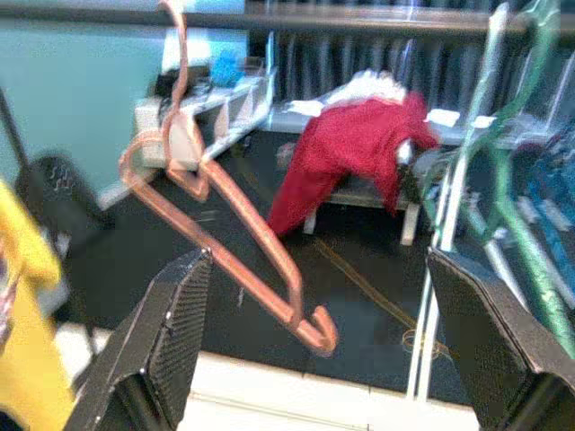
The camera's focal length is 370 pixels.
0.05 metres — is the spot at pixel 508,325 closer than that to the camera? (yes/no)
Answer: No.
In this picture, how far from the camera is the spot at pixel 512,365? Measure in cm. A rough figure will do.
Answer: About 7 centimetres.
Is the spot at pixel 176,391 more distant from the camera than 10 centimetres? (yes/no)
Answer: No.
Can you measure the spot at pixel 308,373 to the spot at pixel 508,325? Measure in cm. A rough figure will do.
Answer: About 101 centimetres.
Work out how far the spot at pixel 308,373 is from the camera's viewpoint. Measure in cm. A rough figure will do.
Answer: About 100 centimetres.
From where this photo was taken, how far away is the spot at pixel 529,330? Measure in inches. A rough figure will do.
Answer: About 3 inches.
